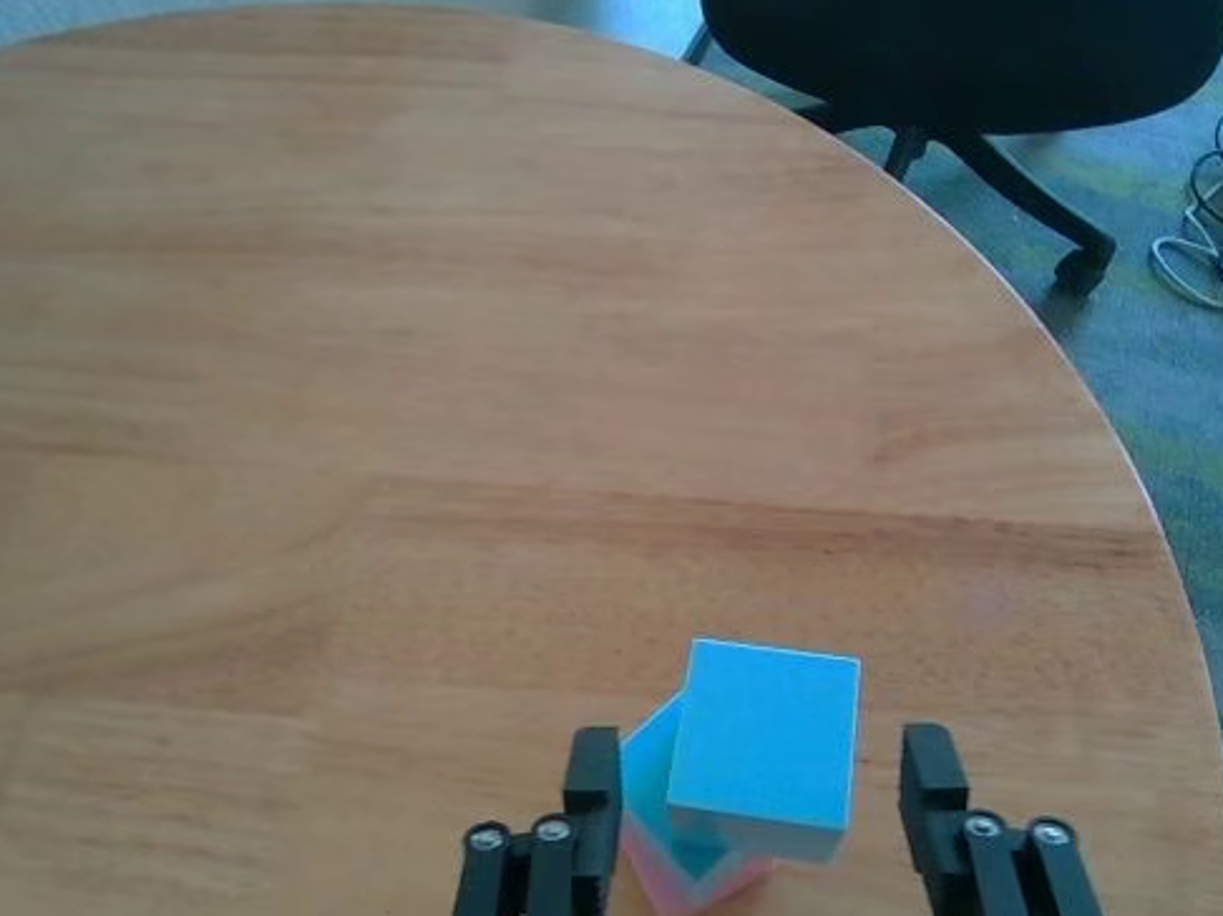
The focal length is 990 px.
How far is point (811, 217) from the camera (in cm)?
35.4
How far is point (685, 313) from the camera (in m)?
0.331
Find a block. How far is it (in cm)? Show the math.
Location: (758, 778)
Edges: (752, 851), (777, 649)
Size in pixels = √((777 - 752)² + (851 - 649)²) = 204 px
Actual size ≈ 3.5 cm
Distance = focal length × actual size / size in pixels = 990 × 3.5 / 204 = 17.0 cm
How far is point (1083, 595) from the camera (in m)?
0.279
